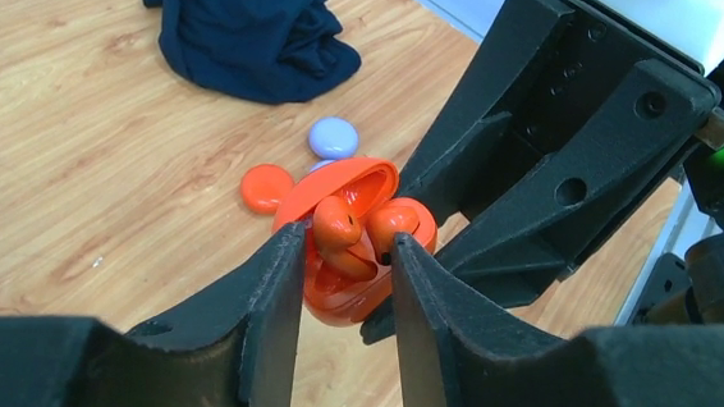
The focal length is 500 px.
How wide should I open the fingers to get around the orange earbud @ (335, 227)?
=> roughly 14 millimetres
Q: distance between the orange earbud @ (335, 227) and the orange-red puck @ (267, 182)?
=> roughly 308 millimetres
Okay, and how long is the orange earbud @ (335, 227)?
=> roughly 25 millimetres
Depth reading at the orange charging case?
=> roughly 151 millimetres
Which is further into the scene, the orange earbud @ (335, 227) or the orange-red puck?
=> the orange-red puck
